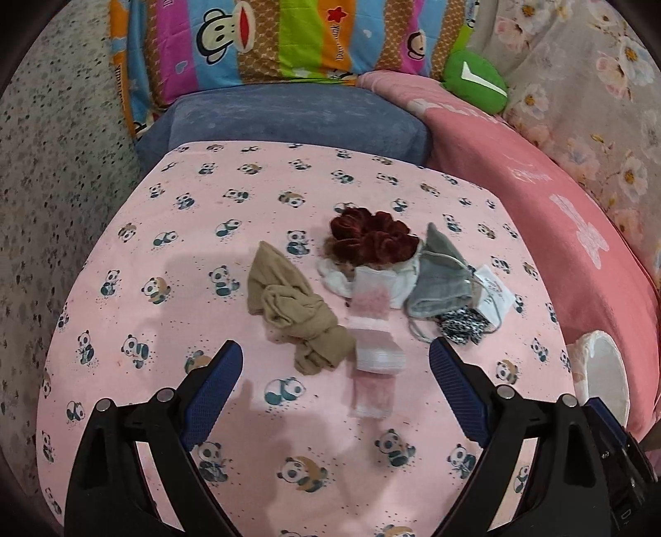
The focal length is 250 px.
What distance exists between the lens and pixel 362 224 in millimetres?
244

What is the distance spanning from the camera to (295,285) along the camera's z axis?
20.1 cm

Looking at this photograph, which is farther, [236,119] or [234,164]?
[236,119]

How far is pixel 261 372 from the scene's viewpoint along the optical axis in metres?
0.188

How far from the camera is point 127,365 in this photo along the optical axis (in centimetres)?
16.0

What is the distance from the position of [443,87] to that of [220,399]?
4.344 feet

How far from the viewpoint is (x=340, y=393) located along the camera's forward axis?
18.8cm

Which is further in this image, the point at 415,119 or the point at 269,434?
the point at 415,119

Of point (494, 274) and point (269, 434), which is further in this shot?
point (494, 274)

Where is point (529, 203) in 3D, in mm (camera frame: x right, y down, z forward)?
(422, -147, 426)

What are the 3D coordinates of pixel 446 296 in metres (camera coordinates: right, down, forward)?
(0.099, 0.023, 0.213)

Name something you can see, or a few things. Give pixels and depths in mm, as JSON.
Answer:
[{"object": "grey pouch", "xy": [440, 277], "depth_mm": 228}, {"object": "dark red scrunchie", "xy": [372, 238], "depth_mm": 220}, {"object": "pink panda-print cloth", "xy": [207, 256], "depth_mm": 243}, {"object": "pink-and-white striped sock", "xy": [372, 331], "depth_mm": 221}, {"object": "blue cushion", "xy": [289, 116], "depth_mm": 494}, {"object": "tan stocking", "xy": [289, 306], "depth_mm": 179}]

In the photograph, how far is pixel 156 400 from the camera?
0.203 ft

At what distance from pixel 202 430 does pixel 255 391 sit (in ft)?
0.390

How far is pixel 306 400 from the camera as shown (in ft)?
0.593

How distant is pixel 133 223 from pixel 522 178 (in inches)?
29.32

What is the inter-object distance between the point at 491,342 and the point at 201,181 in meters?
0.429

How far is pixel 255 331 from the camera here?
0.682 feet
